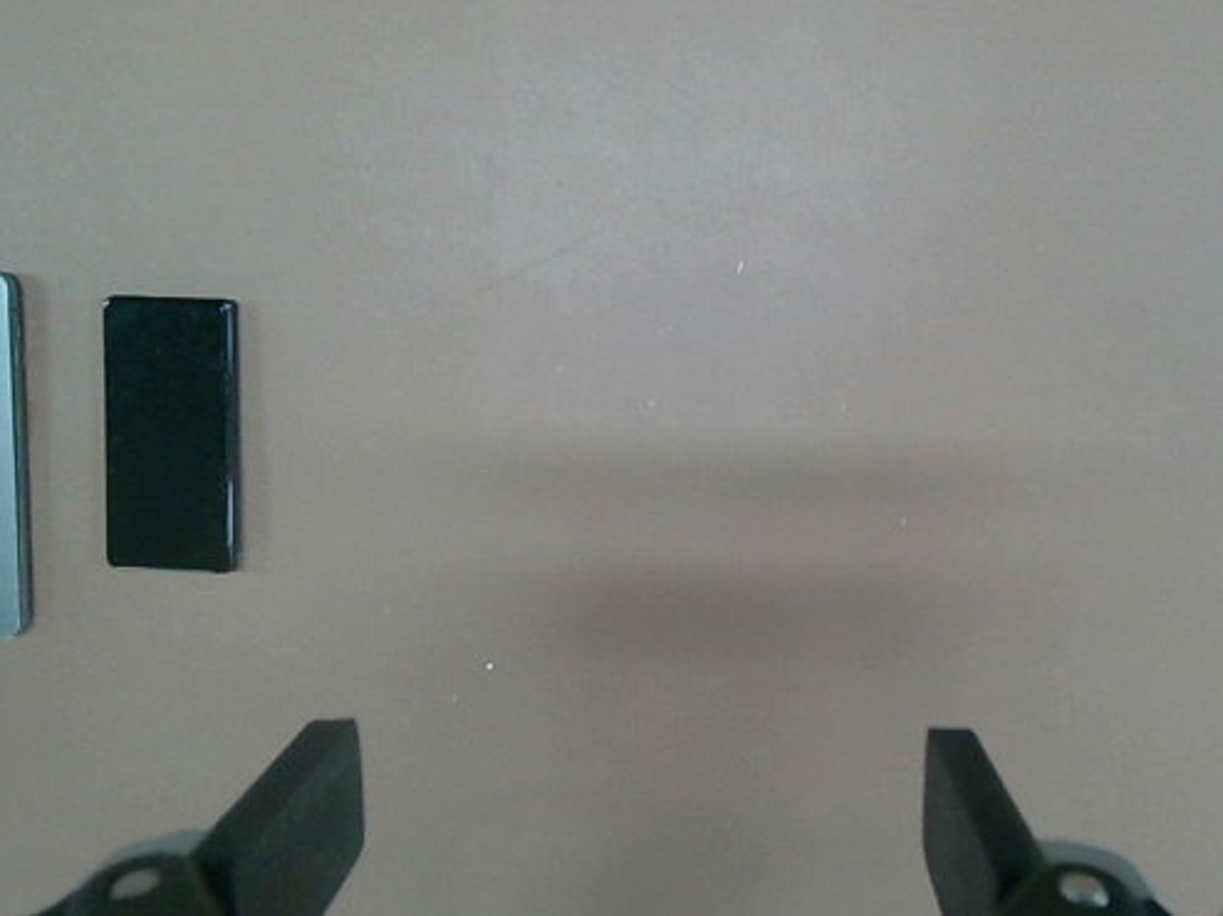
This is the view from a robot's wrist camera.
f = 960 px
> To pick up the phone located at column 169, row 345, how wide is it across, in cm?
7.4 cm
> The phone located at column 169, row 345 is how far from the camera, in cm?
53.4 cm
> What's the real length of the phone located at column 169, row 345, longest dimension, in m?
0.155 m
